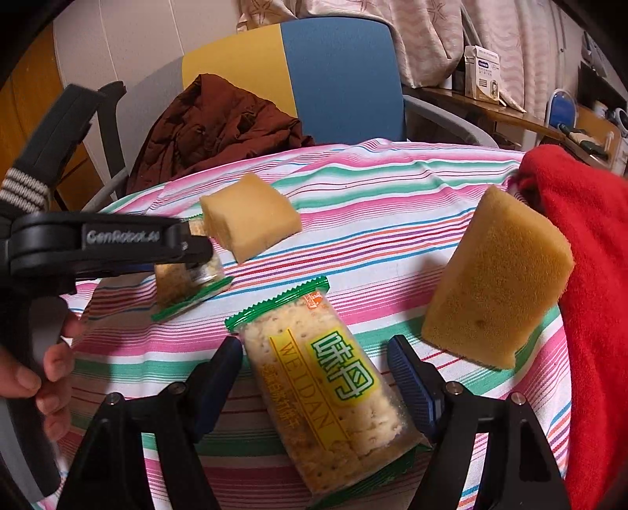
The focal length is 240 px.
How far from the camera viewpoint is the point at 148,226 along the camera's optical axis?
8.6 cm

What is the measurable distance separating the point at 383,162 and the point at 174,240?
0.242 meters

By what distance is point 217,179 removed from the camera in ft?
0.937

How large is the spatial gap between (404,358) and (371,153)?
25.5cm

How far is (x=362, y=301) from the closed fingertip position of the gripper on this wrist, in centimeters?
3.7

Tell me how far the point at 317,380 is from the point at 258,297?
7.4 cm

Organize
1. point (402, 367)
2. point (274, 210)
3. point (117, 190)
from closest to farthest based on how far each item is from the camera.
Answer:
point (402, 367)
point (274, 210)
point (117, 190)

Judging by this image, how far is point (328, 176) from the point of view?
23.3cm

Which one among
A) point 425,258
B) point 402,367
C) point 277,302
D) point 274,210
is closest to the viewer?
point 402,367

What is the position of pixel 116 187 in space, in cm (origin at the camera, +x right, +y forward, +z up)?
(-79.1, 68.9, 35.3)

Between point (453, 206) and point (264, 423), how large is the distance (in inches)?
8.61

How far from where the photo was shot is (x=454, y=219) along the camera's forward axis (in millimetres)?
174

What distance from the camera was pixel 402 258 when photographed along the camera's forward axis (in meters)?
0.156

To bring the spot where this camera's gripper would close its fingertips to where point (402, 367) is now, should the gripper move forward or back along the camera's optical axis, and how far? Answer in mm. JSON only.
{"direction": "back", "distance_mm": 37}

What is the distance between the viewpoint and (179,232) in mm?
99

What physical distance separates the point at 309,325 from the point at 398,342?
43mm

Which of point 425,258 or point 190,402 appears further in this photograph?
point 425,258

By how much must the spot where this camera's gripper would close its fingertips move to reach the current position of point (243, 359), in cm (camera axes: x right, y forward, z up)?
(-3.8, -0.8, -0.9)

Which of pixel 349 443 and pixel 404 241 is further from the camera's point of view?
pixel 404 241

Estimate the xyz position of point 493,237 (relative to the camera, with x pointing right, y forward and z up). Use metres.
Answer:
(0.061, 0.064, 0.012)

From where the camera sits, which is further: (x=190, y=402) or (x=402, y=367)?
(x=402, y=367)

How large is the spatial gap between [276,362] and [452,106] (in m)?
0.984

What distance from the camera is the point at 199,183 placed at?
290 millimetres

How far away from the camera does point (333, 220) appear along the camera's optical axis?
0.631ft

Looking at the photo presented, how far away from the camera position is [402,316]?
12.9 centimetres

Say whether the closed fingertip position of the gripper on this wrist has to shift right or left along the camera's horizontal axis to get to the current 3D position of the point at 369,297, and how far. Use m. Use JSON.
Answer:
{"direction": "right", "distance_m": 0.033}

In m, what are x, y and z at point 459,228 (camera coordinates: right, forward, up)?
(0.119, 0.167, 0.038)
